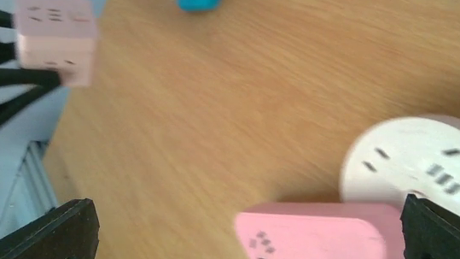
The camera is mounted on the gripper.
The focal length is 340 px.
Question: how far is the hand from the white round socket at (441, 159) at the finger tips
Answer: 0.135 m.

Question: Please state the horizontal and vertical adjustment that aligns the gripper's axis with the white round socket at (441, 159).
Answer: Right 0.104 m / down 0.037 m.

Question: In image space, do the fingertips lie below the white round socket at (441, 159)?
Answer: Yes.

